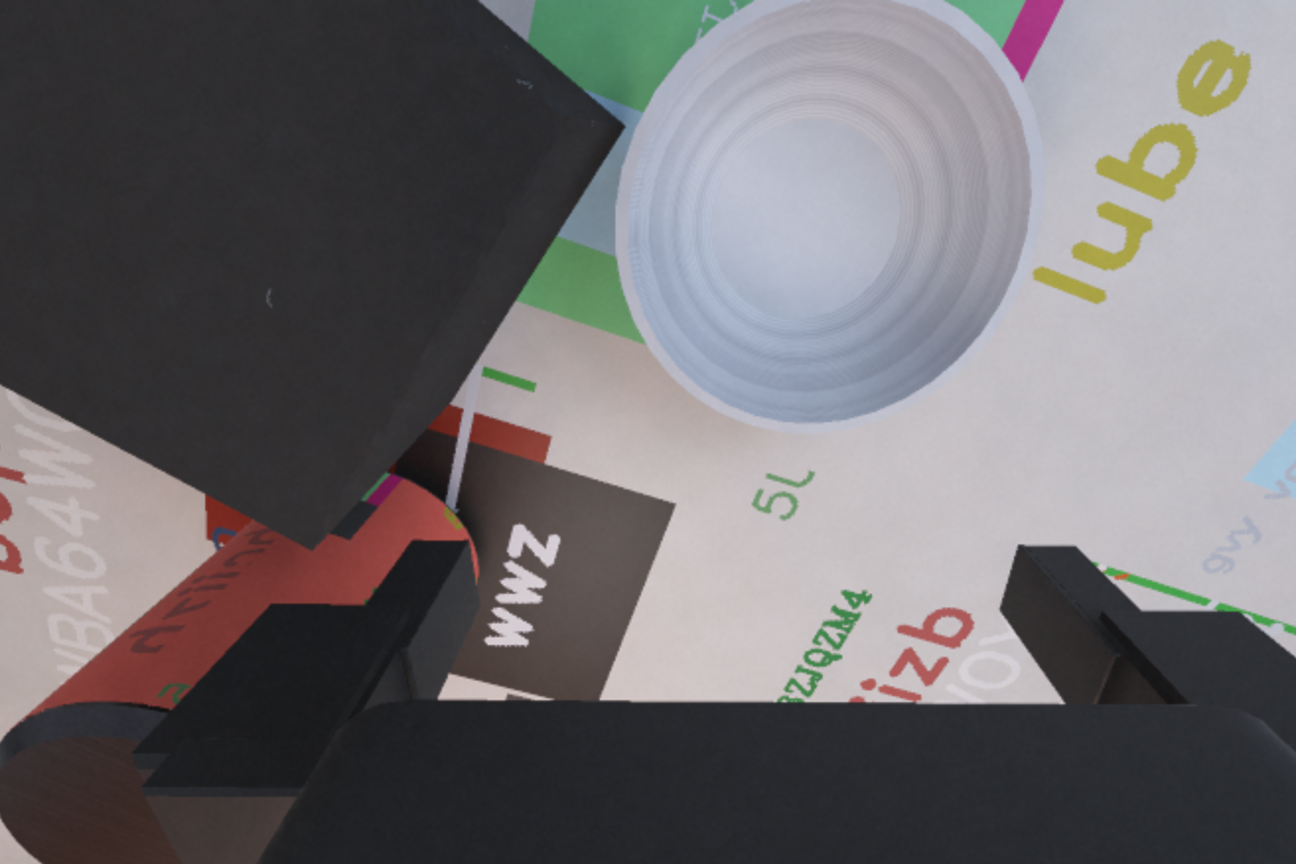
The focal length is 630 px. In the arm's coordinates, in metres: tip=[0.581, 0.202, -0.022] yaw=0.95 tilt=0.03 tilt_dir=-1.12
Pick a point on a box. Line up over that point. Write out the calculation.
Box: at (212, 217)
Where the gripper would land: (723, 401)
Error right in the picture ≈ -0.085 m
Error up in the picture ≈ 0.050 m
Picture right, in the arm's axes = (cos(yaw), sin(yaw)) = (cos(0.95), sin(0.95)) = (0.582, 0.813)
Picture up, in the arm's axes = (-sin(yaw), cos(yaw)) = (-0.813, 0.582)
Move = error right · picture right + error up · picture up = -0.085 · (0.582, 0.813) + 0.050 · (-0.813, 0.582) = (-0.090, -0.040) m
New position = tip + move = (0.581, 0.202) + (-0.090, -0.040) = (0.491, 0.162) m
Length of the move = √((-0.090)² + (-0.040)²) = 0.098 m
Lined up before moving (within 0.02 m)? 0.098 ≥ 0.02, so no
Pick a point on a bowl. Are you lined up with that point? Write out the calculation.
Bowl: at (829, 210)
Where the gripper would land: (723, 401)
Error right in the picture ≈ 0.028 m
Error up in the picture ≈ 0.045 m
Picture right, in the arm's axes = (cos(yaw), sin(yaw)) = (cos(0.95), sin(0.95)) = (0.582, 0.813)
Picture up, in the arm's axes = (-sin(yaw), cos(yaw)) = (-0.813, 0.582)
Move = error right · picture right + error up · picture up = 0.028 · (0.582, 0.813) + 0.045 · (-0.813, 0.582) = (-0.020, 0.049) m
New position = tip + move = (0.581, 0.202) + (-0.020, 0.049) = (0.561, 0.251) m
Length of the move = √((-0.020)² + 0.049²) = 0.053 m
Lined up (within 0.02 m)? 0.053 ≥ 0.02, so no
